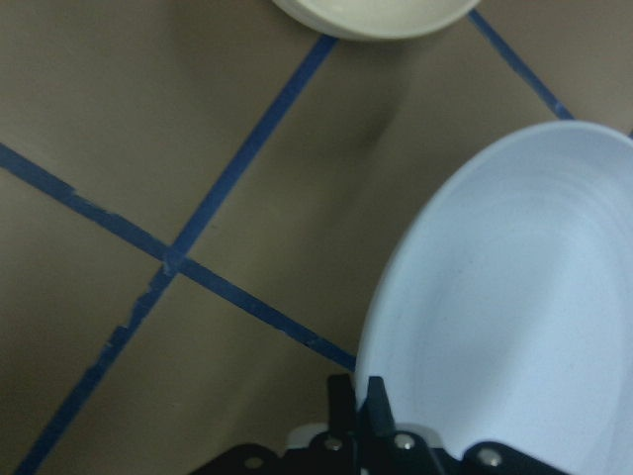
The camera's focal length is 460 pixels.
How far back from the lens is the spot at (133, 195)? 23.8 cm
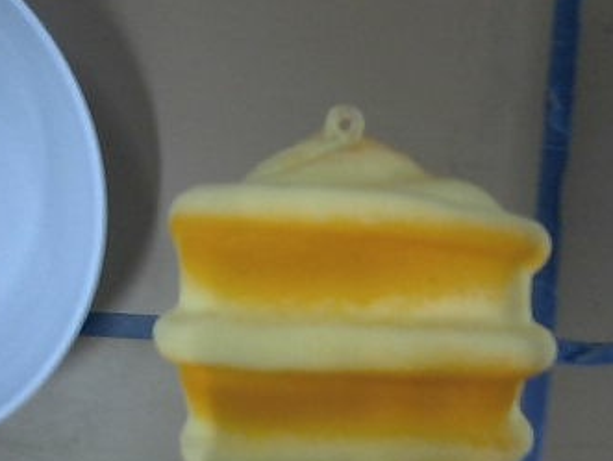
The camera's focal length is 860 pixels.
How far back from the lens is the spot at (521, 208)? 31.5 cm
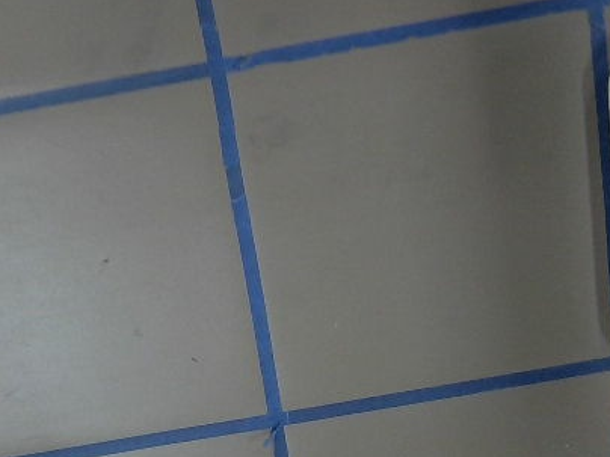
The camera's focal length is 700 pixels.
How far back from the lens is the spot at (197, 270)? 45.9 cm
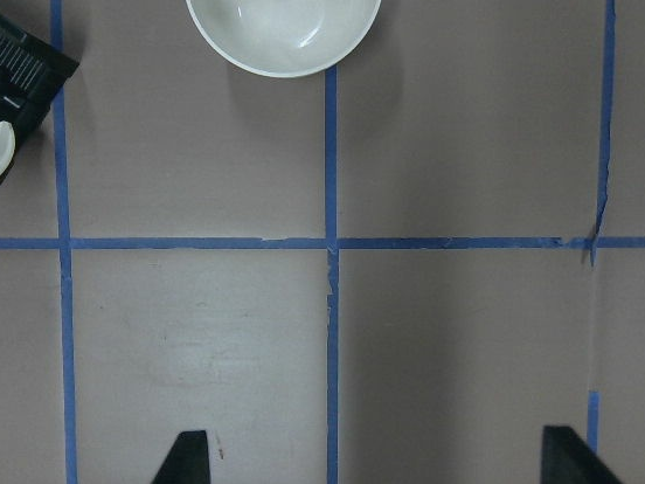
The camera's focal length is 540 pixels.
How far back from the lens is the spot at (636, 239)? 47.9 cm
